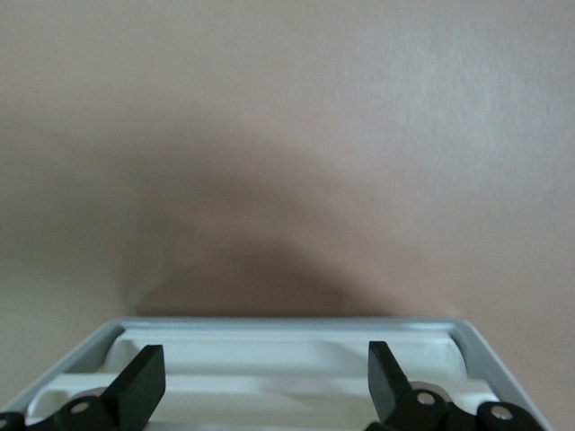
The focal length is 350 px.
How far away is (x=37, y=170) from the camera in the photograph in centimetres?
27.0

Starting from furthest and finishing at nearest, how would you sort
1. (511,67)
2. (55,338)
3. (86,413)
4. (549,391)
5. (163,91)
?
(55,338) → (549,391) → (163,91) → (511,67) → (86,413)

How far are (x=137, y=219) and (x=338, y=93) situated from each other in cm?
17.7

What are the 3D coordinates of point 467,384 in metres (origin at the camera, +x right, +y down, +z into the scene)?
(0.093, 0.086, 0.180)

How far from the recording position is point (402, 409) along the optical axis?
10.0 centimetres

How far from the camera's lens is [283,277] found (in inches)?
10.55

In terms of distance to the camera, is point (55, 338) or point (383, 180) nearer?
point (383, 180)

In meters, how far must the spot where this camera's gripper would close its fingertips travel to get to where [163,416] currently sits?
0.09

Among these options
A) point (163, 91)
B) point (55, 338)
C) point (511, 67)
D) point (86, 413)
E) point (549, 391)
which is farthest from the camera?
point (55, 338)

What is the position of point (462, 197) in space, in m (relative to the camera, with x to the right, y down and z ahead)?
(0.117, -0.015, 0.236)

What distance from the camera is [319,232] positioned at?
0.837 ft

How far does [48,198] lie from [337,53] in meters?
0.25

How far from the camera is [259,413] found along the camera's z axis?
19.2 centimetres

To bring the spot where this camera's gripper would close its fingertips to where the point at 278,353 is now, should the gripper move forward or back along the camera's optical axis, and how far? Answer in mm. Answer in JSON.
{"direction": "forward", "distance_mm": 90}

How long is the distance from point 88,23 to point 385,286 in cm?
28.0

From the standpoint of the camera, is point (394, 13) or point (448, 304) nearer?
point (394, 13)

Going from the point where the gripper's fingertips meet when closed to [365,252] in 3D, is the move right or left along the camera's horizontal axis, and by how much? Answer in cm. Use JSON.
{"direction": "right", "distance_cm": 6.5}

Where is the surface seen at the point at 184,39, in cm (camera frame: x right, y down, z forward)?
(-7.1, -12.0, 23.1)

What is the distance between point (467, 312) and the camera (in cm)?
25.7

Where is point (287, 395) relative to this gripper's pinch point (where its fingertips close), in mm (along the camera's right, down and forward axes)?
(9, 32, 22)

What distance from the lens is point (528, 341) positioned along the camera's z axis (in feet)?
0.84

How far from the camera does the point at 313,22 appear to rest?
21.9cm

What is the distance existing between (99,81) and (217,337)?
0.20 metres

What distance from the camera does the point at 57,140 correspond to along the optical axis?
0.26 m

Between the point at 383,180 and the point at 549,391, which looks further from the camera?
the point at 549,391

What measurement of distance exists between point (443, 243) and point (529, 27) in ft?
0.47

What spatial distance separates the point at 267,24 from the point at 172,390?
230 millimetres
